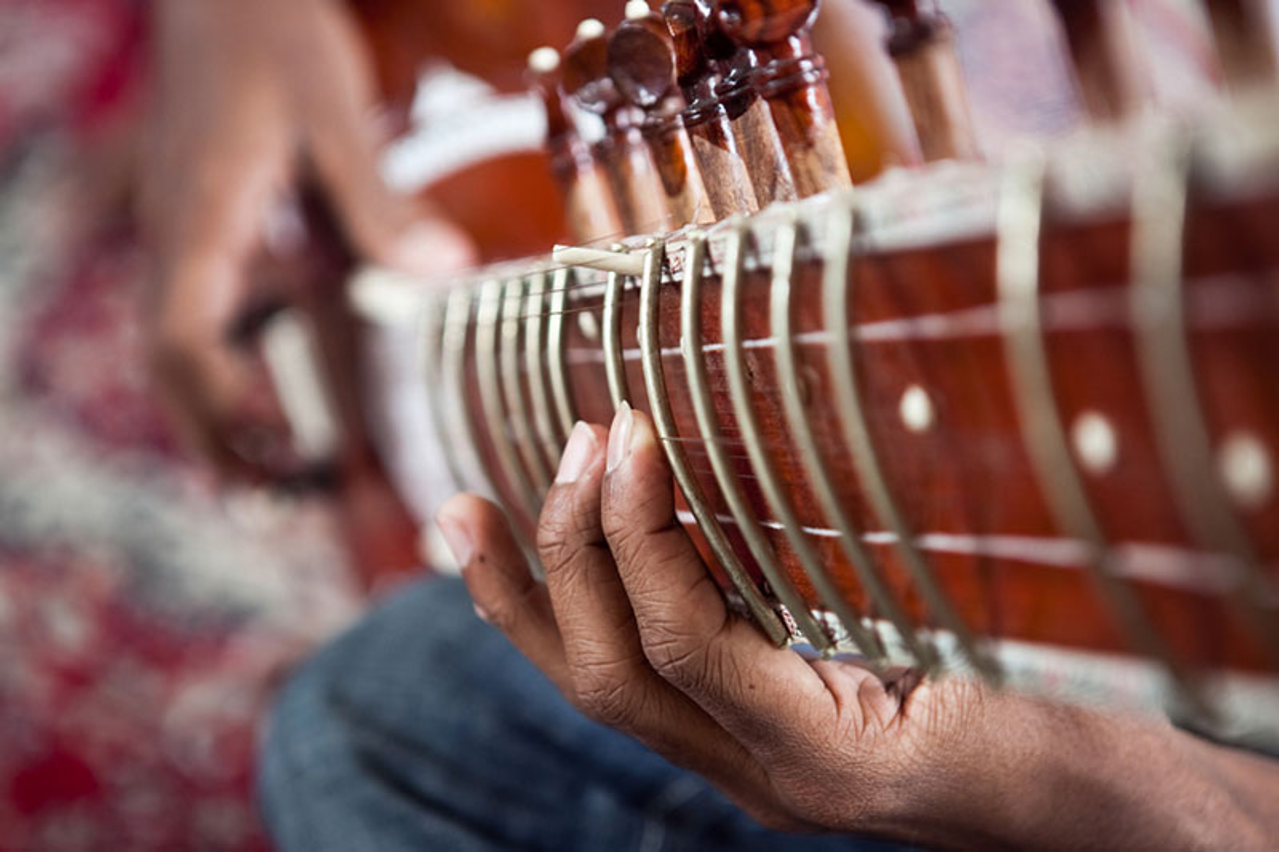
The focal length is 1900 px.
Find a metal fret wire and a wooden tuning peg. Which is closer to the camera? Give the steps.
Metal fret wire: pixel (1049, 418), depth ≈ 30.2 cm
Wooden tuning peg: pixel (616, 130), depth ≈ 40.8 cm
Depths: 30.2 < 40.8
Closer: metal fret wire
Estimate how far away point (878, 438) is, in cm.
33.2
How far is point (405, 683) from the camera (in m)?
0.610
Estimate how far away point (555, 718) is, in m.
0.581
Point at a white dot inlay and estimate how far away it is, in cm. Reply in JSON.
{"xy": [1246, 469], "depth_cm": 28.4}
